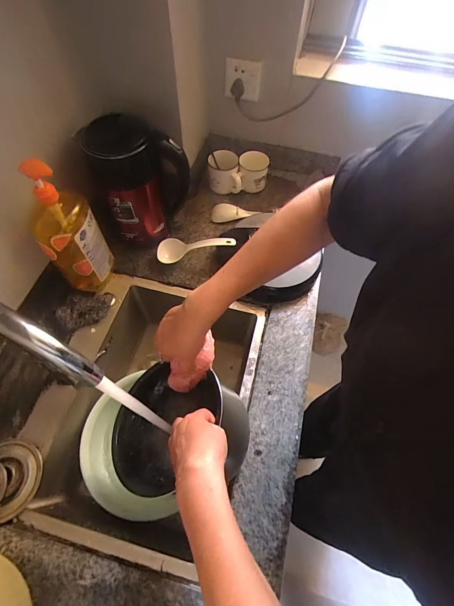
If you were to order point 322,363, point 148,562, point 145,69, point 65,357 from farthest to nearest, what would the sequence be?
point 322,363 > point 145,69 > point 148,562 > point 65,357

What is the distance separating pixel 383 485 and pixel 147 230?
647 millimetres

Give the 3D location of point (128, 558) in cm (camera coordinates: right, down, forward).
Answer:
(-15.4, 39.7, 47.7)

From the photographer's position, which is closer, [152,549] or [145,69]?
[152,549]

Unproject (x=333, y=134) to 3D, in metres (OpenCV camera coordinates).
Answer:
(0.294, -0.462, 0.842)

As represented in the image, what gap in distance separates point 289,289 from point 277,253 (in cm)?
29.5

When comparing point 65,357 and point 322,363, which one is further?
point 322,363

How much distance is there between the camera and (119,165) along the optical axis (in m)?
0.653

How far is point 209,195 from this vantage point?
0.886 m

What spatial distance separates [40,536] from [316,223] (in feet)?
2.087

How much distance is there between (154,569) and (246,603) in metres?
0.323

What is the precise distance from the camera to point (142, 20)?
27.75 inches

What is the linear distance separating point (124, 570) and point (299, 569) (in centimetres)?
95.4

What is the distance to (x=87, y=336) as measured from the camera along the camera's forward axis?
25.72 inches

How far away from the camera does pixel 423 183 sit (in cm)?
28.0

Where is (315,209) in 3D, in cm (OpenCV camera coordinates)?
(10.9, -11.6, 37.8)

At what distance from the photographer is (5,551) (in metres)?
0.475

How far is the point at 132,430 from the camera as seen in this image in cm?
55.4

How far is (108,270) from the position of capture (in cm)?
70.4

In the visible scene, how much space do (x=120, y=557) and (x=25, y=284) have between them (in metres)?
0.520

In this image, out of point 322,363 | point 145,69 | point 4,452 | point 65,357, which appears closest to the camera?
point 65,357

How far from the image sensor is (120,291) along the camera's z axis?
71.6 cm

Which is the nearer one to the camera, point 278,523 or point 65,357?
point 65,357
